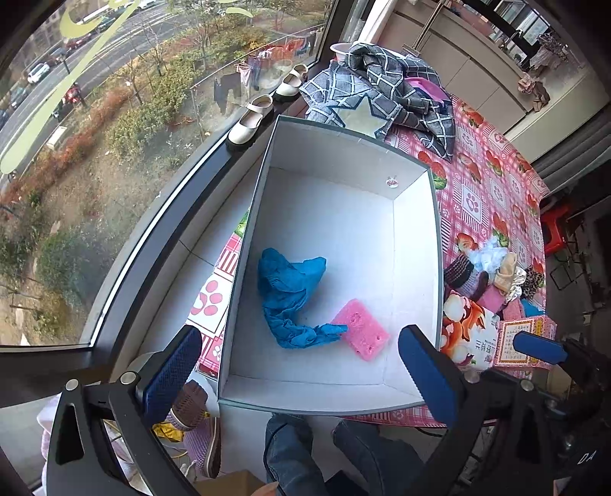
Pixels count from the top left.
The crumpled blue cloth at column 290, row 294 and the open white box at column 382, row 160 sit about twenty centimetres from each other.
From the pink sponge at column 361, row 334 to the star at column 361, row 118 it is thirty-six centimetres.
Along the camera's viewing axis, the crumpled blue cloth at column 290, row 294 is twenty-three centimetres out.
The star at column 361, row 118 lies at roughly thirty-five centimetres from the camera.
